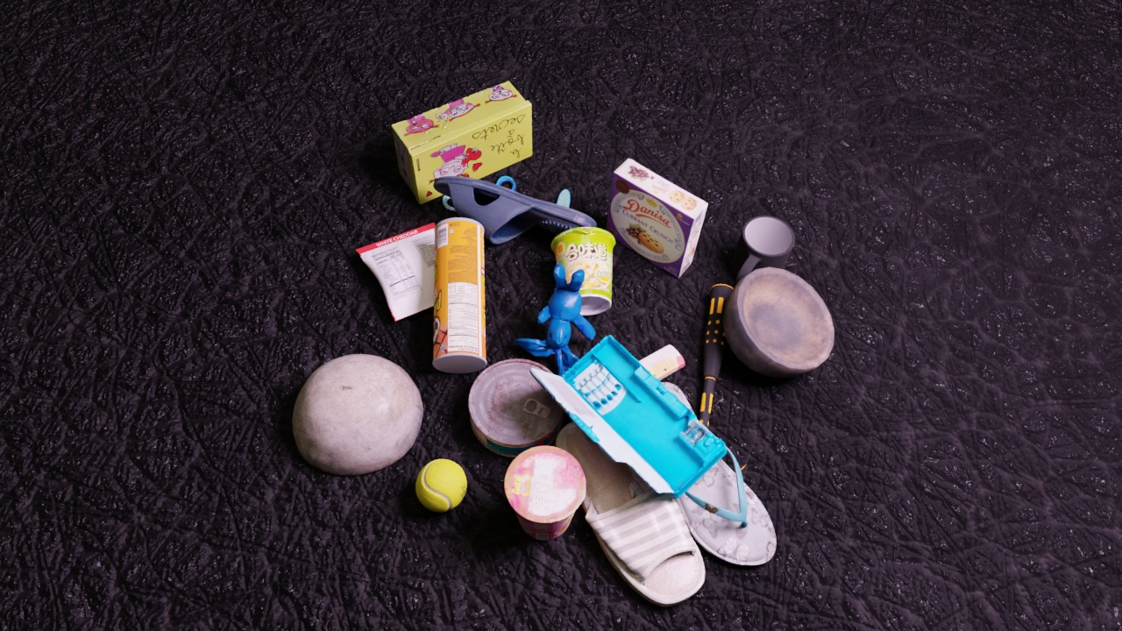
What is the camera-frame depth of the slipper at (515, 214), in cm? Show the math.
Edge pixels: (443, 177), (593, 226)
Real size across the line of sight ≈ 24.7 cm
Size in the image = √((593 - 443)² + (226 - 177)²) = 158 px
Focal length ≈ 800 px
Distance = focal length × real size / size in the image = 800 × 24.7 / 158 = 125.1 cm
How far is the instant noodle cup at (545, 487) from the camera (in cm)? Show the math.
Edge pixels: (545, 445), (545, 540)
Real size across the line of sight ≈ 11.9 cm
Size in the image = 540 - 445 = 95 px
Distance = focal length × real size / size in the image = 800 × 11.9 / 95 = 100.2 cm
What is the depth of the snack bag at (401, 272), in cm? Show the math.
Edge pixels: (356, 252), (434, 224)
Real size across the line of sight ≈ 12.6 cm
Size in the image = √((434 - 356)² + (252 - 224)²) = 83 px
Distance = focal length × real size / size in the image = 800 × 12.6 / 83 = 121.4 cm
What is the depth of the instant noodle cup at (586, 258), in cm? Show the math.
Edge pixels: (584, 226), (584, 316)
Real size across the line of sight ≈ 13.4 cm
Size in the image = 316 - 226 = 90 px
Distance = focal length × real size / size in the image = 800 × 13.4 / 90 = 119.1 cm
